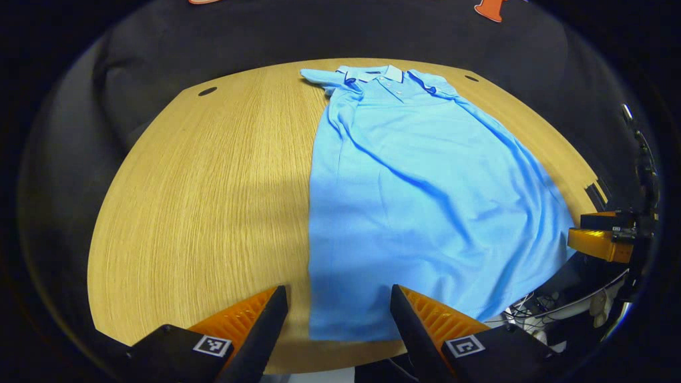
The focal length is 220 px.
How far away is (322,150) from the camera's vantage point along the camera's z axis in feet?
0.826

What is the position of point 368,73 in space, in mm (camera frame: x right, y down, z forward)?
(69, -341, 459)

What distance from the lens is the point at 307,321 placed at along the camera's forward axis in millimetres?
135

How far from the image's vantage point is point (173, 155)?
26.6 centimetres

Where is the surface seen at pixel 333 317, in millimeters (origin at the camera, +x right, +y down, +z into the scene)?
(-5, 109, 137)

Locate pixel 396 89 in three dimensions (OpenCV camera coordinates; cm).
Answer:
(11.5, -24.0, 38.2)

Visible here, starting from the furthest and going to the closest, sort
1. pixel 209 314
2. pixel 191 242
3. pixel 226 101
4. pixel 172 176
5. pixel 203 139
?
pixel 226 101, pixel 203 139, pixel 172 176, pixel 191 242, pixel 209 314

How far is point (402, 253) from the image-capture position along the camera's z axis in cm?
16.8

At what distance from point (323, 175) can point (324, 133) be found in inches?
3.27

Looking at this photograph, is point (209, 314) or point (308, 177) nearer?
point (209, 314)

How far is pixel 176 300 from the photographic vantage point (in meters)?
0.134

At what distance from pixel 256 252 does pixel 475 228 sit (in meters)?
0.210

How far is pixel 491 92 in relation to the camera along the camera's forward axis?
0.471 m

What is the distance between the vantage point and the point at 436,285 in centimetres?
14.8

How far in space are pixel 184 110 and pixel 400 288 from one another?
22.54 inches

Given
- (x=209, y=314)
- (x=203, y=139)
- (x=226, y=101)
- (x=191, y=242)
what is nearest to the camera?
(x=209, y=314)

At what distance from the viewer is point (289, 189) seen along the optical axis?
219mm

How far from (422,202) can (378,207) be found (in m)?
0.047

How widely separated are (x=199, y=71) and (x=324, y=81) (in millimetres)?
472

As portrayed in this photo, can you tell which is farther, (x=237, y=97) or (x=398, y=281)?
(x=237, y=97)

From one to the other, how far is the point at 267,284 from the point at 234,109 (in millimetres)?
358

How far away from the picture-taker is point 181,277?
15.0 centimetres
